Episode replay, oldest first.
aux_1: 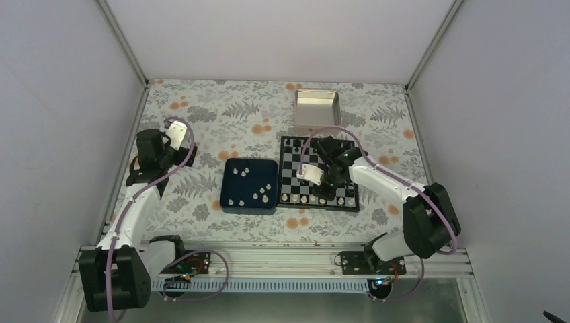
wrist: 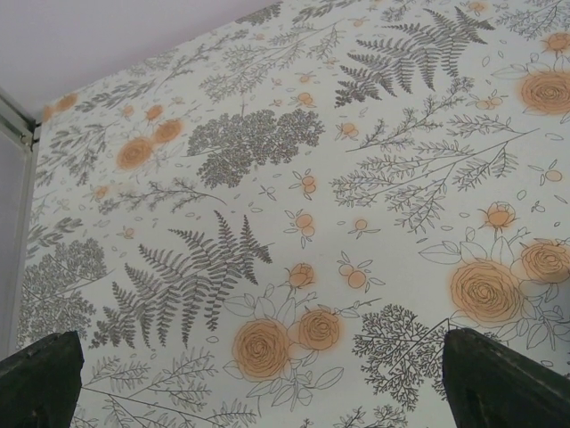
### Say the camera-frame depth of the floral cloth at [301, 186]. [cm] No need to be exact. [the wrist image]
about 32 cm

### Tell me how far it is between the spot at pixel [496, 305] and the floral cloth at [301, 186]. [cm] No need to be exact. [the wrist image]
about 16 cm

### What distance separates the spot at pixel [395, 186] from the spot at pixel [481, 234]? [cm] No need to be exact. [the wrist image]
about 7 cm

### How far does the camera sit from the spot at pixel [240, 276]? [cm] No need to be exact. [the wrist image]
about 29 cm

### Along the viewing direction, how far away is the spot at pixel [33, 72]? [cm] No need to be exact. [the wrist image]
about 44 cm

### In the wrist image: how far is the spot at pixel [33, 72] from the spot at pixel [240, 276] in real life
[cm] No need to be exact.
about 38 cm

